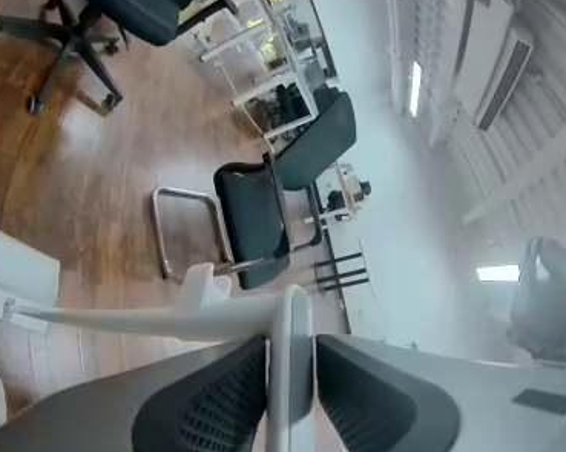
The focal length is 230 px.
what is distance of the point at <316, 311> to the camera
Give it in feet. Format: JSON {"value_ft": 9.7}
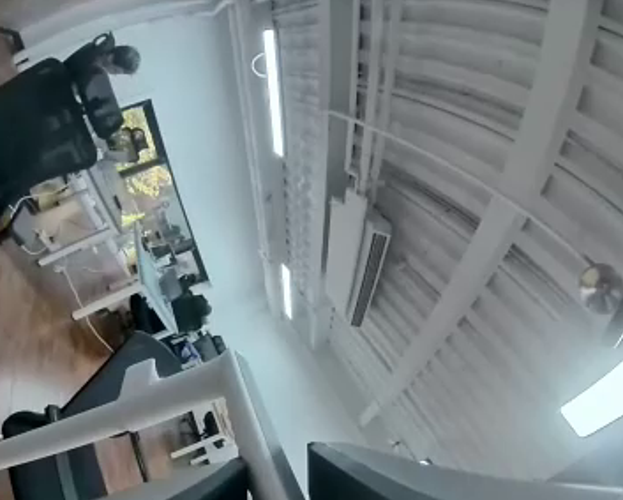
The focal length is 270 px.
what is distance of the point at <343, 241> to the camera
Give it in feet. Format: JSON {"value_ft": 9.1}
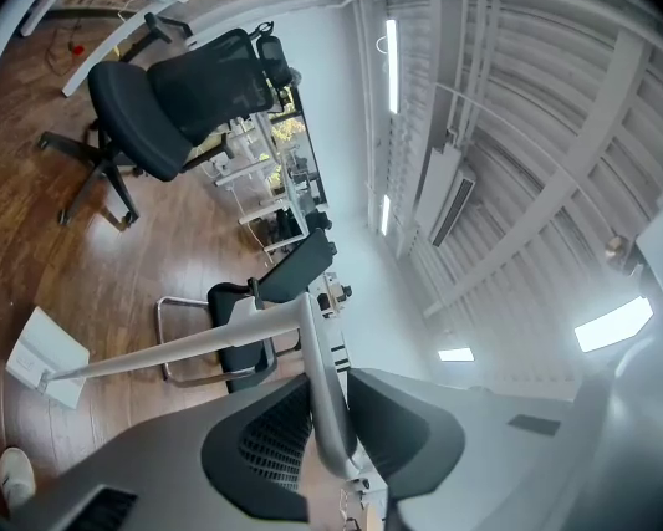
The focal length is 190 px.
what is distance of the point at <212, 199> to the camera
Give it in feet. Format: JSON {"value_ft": 5.5}
